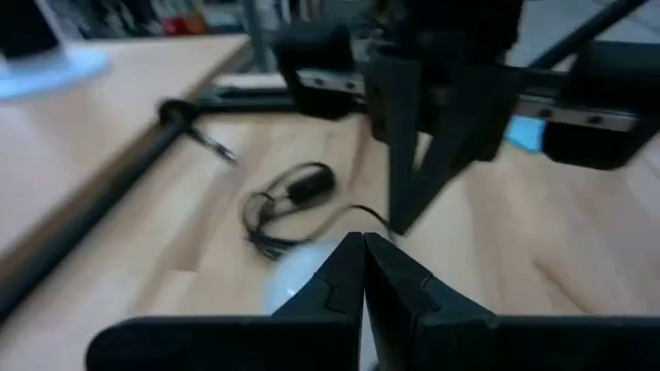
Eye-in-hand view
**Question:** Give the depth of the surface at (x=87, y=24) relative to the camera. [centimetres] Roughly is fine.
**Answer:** about 260 centimetres

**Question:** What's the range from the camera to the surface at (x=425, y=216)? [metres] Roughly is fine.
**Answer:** about 0.36 metres

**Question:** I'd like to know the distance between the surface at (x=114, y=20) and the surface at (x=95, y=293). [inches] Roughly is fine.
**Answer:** about 127 inches

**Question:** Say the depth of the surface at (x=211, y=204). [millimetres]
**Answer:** about 406 millimetres

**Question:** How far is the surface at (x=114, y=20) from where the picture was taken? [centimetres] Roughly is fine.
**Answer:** about 272 centimetres

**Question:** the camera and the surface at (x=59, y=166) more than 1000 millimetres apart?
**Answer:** no

